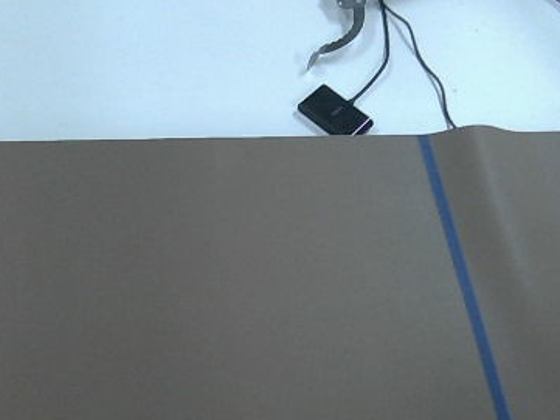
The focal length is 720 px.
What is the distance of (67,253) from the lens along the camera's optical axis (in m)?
0.546

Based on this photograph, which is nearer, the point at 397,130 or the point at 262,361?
the point at 262,361

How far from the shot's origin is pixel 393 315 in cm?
56.2

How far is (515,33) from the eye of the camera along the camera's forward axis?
2.999 ft

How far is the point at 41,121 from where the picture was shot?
2.384 feet

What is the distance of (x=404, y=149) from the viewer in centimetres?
65.4

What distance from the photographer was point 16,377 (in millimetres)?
490

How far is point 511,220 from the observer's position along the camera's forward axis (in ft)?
2.066

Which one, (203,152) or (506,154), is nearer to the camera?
(203,152)

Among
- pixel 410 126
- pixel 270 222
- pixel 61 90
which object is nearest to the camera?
pixel 270 222

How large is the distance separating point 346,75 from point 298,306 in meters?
0.363

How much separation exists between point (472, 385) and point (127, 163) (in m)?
0.327

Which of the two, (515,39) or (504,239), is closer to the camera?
(504,239)

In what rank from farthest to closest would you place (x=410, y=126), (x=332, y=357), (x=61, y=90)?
1. (x=410, y=126)
2. (x=61, y=90)
3. (x=332, y=357)

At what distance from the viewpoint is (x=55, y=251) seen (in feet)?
1.790

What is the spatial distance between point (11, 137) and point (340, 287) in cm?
36.8

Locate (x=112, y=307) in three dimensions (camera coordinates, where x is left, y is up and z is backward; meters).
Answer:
(0.124, -0.072, -0.529)

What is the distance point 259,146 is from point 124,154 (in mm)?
115

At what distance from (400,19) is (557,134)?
28.2cm

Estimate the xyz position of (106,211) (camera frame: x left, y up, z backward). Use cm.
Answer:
(13.8, -0.1, -57.1)

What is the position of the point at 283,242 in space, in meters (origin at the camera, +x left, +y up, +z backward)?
(-0.003, -0.026, -0.581)

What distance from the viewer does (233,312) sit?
0.542 meters

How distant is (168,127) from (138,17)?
0.159 metres
